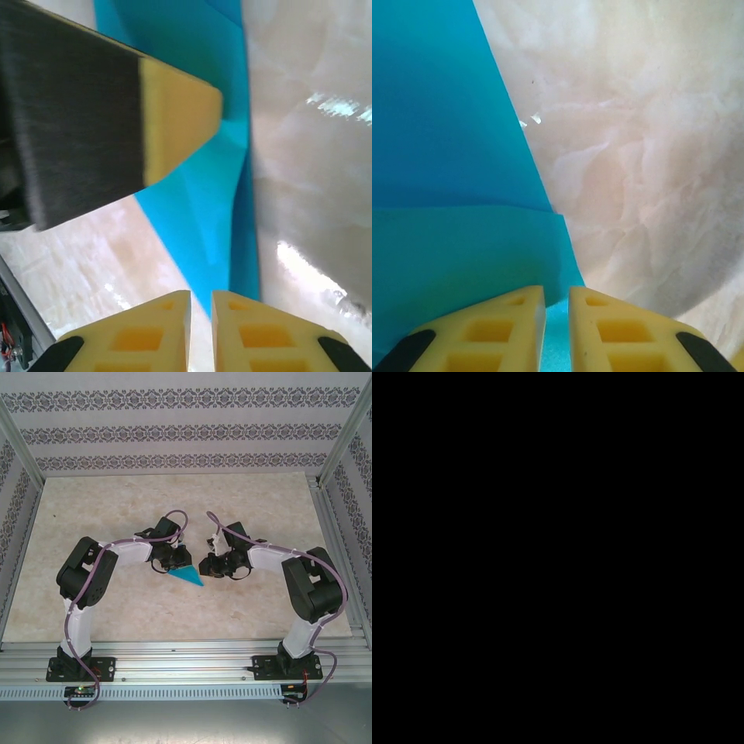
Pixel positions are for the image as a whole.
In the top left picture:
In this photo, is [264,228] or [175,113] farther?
[264,228]

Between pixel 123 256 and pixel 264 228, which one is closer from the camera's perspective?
pixel 264 228

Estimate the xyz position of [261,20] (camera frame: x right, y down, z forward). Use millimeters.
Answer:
(25, -55, 100)

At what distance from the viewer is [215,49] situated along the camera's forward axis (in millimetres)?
114

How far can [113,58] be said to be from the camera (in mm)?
73

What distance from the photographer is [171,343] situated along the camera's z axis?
61mm

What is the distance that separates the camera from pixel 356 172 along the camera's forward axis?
0.086 metres

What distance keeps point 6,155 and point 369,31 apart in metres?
0.099

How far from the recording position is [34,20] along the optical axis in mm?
65

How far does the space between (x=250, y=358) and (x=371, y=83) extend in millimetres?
76

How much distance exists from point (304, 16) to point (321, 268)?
8.0 cm

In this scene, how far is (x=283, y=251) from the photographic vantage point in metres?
0.108

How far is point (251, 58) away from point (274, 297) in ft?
0.287

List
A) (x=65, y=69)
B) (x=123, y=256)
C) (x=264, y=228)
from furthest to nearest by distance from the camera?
1. (x=123, y=256)
2. (x=264, y=228)
3. (x=65, y=69)

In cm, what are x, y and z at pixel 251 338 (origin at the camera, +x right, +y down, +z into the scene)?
(1.5, 3.6, 7.0)

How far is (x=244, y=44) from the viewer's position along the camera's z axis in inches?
4.16

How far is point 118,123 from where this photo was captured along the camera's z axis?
0.078 meters
